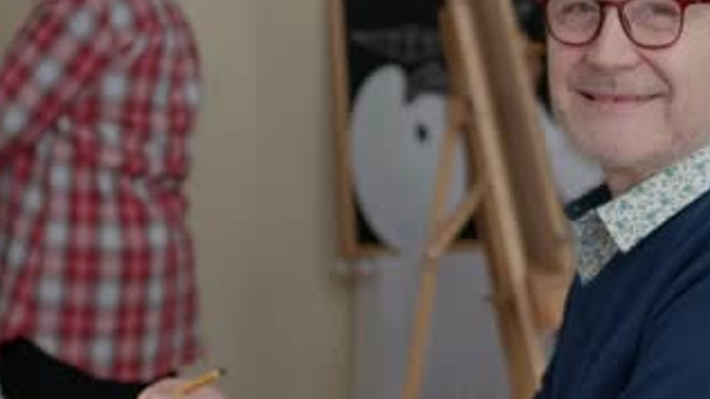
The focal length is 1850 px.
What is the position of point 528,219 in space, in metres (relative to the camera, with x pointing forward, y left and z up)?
(2.95, -0.28, -0.03)

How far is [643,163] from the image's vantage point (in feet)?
5.01

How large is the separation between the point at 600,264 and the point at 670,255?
0.15 m

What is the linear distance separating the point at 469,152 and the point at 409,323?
0.76m

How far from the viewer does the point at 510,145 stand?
3039mm

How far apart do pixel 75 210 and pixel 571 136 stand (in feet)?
4.21

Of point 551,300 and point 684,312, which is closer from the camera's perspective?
point 684,312

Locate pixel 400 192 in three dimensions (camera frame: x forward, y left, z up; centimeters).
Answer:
(418, -10, 2)

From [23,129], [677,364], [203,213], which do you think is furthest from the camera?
[203,213]

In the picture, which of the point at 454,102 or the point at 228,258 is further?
the point at 228,258

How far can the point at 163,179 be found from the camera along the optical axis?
283 centimetres

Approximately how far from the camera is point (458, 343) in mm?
3460

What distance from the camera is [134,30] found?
2703 millimetres

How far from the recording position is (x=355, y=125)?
4.13 m

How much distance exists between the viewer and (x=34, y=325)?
269 cm

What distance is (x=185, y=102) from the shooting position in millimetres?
2815

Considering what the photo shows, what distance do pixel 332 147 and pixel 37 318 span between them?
1.53m

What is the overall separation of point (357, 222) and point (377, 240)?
64 mm

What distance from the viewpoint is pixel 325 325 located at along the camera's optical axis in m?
4.16

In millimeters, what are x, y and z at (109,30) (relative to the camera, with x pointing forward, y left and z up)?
(2676, 355, 244)

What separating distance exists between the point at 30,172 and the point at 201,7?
3.83 ft

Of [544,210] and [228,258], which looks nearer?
[544,210]

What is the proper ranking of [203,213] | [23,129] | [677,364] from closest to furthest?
[677,364]
[23,129]
[203,213]
